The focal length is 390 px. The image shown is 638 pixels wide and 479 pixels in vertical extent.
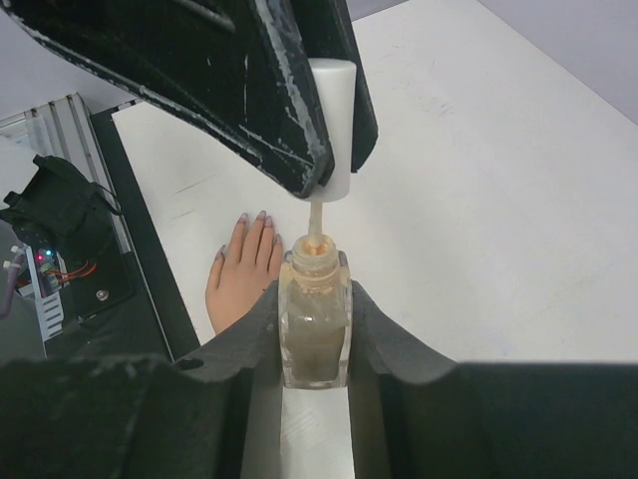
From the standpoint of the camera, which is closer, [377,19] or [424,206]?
[424,206]

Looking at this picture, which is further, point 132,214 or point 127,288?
point 132,214

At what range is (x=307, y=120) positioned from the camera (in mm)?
80

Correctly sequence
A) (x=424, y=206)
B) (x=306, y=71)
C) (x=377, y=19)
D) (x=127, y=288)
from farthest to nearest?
(x=377, y=19) > (x=424, y=206) > (x=127, y=288) > (x=306, y=71)

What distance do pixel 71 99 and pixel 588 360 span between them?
33.13 inches

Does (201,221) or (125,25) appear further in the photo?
(201,221)

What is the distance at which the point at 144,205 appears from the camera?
550 millimetres

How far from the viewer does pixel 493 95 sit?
2.043ft

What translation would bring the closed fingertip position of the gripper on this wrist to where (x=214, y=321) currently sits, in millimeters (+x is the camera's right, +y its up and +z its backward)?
(-117, -70, -287)

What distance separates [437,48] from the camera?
0.680 metres

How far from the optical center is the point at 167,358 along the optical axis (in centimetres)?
44.2

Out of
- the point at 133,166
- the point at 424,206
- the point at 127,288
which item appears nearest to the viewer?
the point at 127,288

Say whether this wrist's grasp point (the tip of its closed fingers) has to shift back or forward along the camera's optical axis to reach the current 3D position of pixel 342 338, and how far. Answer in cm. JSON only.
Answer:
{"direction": "back", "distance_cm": 4.0}

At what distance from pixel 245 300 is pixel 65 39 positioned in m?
0.371

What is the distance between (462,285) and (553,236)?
0.480 ft

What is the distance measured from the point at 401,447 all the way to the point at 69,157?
68.6cm

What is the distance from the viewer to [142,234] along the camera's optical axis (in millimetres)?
528

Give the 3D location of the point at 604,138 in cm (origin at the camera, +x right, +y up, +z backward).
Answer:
(42.2, 15.7, -57.1)

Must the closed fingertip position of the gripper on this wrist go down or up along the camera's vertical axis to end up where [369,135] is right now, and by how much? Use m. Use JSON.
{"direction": "up", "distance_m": 0.045}

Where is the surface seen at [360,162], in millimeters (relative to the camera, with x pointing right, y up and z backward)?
(11, 22, -103)

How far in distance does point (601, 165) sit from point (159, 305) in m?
0.633

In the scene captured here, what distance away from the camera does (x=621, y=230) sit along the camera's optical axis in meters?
0.500

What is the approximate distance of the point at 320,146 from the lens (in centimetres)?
8.2

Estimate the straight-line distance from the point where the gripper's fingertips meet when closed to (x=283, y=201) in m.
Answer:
0.403

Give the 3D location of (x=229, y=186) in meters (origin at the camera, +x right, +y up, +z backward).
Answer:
(-0.129, 0.083, -0.556)

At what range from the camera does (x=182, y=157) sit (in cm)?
58.4

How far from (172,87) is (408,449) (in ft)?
0.284
